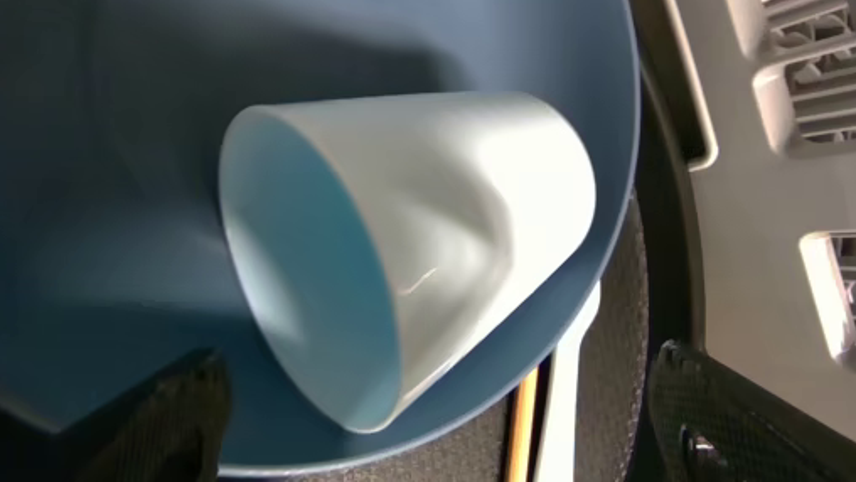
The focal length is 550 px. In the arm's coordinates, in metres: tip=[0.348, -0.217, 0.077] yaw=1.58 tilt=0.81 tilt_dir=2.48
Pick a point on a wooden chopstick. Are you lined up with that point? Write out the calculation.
Wooden chopstick: pixel (523, 417)
Where the gripper would land if lowered vertically: (408, 364)
Error right in the image ≈ 0.088 m
Error up in the image ≈ -0.037 m
Image right, in the arm's axes = (cos(yaw), sin(yaw)) = (cos(1.58), sin(1.58)) = (-0.009, 1.000)
Image up, in the arm's axes = (-sin(yaw), cos(yaw)) = (-1.000, -0.009)
Move = error right * image right + error up * image up = 0.088 * (-0.009, 1.000) + (-0.037) * (-1.000, -0.009) = (0.036, 0.088) m
New position = tip + move = (0.348, -0.217) + (0.036, 0.088) = (0.384, -0.129) m
Distance to move = sqrt(0.036^2 + 0.088^2) = 0.095 m
Lined up (within 0.02 m)? 0.095 >= 0.02, so no
